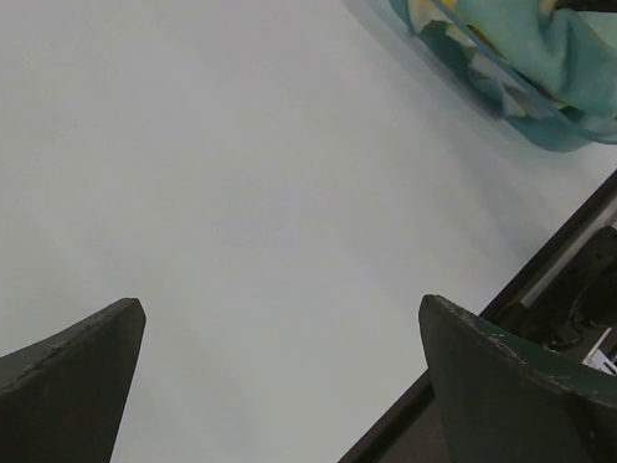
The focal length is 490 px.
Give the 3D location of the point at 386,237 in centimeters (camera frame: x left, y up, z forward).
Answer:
(-7.6, -0.6, 47.5)

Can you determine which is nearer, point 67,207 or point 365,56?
point 67,207

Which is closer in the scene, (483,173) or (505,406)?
(505,406)

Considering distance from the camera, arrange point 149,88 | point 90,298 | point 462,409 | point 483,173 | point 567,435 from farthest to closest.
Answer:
point 483,173 > point 149,88 > point 90,298 > point 462,409 > point 567,435

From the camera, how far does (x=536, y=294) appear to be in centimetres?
50.7

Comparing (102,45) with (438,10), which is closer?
(102,45)

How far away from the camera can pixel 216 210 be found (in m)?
0.430

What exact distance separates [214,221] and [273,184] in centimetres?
7.0

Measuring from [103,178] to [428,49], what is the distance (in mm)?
411

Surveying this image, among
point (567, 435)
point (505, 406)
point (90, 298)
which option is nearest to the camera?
point (567, 435)

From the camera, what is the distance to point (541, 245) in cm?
53.5

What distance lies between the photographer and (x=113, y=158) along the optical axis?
1.371ft

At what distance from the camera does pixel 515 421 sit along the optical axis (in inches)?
3.52

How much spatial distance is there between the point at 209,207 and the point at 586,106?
1.426ft

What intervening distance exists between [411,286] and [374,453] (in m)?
0.156

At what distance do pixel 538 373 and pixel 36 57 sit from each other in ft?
1.596

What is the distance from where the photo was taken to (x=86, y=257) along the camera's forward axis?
379 mm

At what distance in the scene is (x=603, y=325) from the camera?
0.493 meters

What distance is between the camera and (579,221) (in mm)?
567

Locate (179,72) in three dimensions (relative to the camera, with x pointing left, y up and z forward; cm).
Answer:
(12.7, 15.6, 47.2)

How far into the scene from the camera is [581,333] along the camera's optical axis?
0.491 m

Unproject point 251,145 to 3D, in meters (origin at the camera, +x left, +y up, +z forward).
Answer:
(0.055, 0.083, 0.466)

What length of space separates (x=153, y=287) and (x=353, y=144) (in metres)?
0.249
